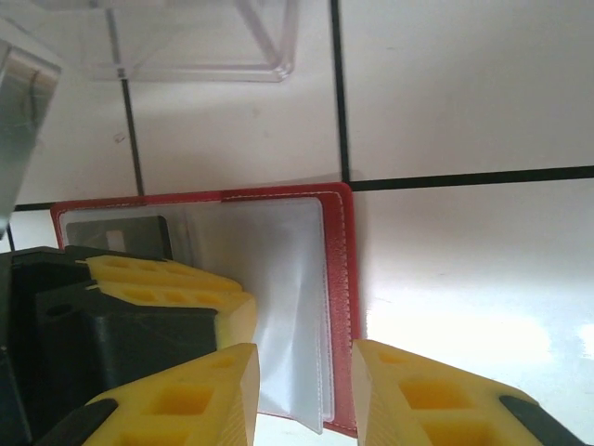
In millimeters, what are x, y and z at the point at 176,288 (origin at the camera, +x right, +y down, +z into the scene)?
(-43, 22, 130)

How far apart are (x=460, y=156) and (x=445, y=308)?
56 millimetres

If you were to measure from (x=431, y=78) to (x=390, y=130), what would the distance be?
0.022 m

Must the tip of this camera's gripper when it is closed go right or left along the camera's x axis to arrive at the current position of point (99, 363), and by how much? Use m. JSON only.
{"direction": "left", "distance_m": 0.054}

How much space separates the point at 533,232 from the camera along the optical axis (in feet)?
0.409

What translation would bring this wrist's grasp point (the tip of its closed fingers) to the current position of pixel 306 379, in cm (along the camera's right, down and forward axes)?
(0.2, 3.1, 6.5)

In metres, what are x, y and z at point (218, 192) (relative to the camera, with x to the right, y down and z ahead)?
(-0.034, -0.015, 0.161)

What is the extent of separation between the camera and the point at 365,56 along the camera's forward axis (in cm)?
13.2

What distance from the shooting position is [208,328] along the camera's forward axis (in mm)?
115

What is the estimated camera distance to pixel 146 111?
0.545 feet

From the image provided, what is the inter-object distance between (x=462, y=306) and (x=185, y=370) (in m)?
0.105

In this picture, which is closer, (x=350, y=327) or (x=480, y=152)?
(x=480, y=152)

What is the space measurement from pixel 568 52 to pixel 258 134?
108 millimetres

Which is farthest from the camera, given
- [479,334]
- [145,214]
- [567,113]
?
[145,214]

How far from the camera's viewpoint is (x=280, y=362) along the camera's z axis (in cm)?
16.1

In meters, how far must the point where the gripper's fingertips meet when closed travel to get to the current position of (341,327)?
0.061

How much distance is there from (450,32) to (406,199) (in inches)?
2.27

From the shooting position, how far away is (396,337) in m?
0.147

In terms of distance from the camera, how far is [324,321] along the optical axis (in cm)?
15.3

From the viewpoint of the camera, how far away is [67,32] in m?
0.172

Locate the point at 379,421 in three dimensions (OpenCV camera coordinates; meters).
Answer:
(0.015, 0.034, 0.064)

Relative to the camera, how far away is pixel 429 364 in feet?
0.245

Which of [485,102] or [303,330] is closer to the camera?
[485,102]

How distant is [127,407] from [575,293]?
0.456 feet

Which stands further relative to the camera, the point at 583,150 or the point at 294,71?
the point at 294,71

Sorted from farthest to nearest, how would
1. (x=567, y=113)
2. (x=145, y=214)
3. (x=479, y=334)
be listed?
(x=145, y=214)
(x=479, y=334)
(x=567, y=113)

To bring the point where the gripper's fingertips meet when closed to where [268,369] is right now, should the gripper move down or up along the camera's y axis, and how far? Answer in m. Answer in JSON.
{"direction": "down", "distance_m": 0.029}
